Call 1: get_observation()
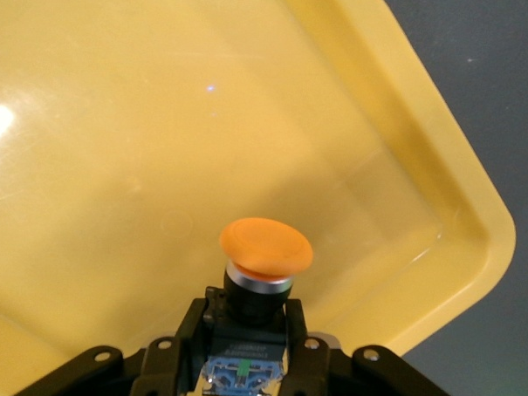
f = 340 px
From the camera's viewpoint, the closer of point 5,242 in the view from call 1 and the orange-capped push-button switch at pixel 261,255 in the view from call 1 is the orange-capped push-button switch at pixel 261,255 in the view from call 1.
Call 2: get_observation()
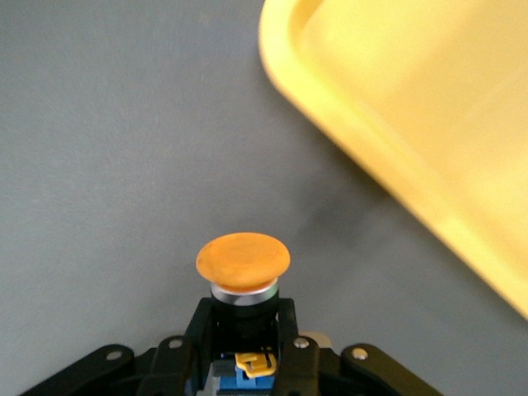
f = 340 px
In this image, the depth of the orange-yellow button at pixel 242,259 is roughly 5.3 in.
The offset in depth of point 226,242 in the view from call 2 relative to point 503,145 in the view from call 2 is -2.9 in.
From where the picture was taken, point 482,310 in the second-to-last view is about 8.9 in away.
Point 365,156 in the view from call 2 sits 7.6 in from the camera.
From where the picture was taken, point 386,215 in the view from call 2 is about 9.5 in away.
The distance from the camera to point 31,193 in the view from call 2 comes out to 9.1 in.
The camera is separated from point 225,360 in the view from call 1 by 5.6 in.
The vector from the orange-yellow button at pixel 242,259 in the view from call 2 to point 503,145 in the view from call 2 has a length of 7.7 in.
